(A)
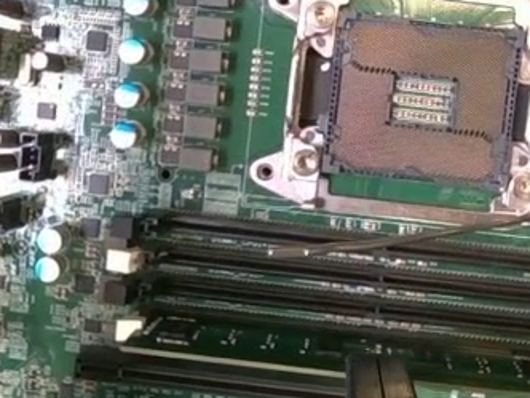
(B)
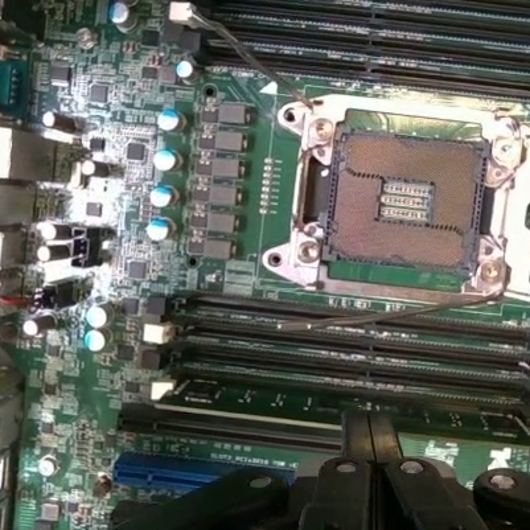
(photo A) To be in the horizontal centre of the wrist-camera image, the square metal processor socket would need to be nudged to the left.
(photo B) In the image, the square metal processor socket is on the right.
